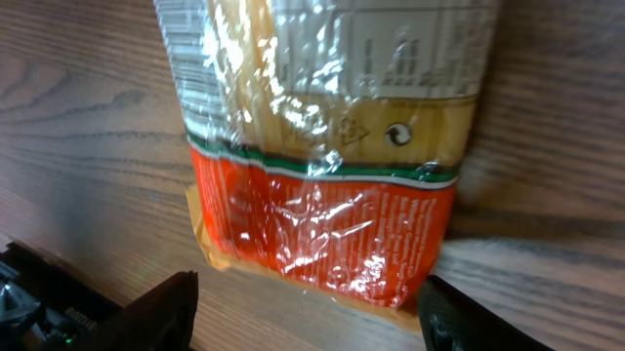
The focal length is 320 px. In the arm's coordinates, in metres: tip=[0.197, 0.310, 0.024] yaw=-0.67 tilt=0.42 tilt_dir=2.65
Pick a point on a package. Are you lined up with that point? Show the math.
Package: at (328, 84)
Spot straight below the gripper: (317, 274)
Error right in the image ≈ 0.000 m
Error up in the image ≈ 0.058 m
Image right, in the arm's axes = (cos(yaw), sin(yaw)) = (cos(-0.67), sin(-0.67)) = (0.784, -0.621)
Image up, in the arm's axes = (-sin(yaw), cos(yaw)) = (0.621, 0.784)
Move = error right × image right + error up × image up = 0.000 × (0.784, -0.621) + 0.058 × (0.621, 0.784) = (0.036, 0.045) m
Goal = tip + move = (0.197, 0.310) + (0.036, 0.045) = (0.233, 0.355) m
Distance to move = √(0.036² + 0.045²) = 0.058 m
Lined up (within 0.02 m)? 0.058 ≥ 0.02, so no
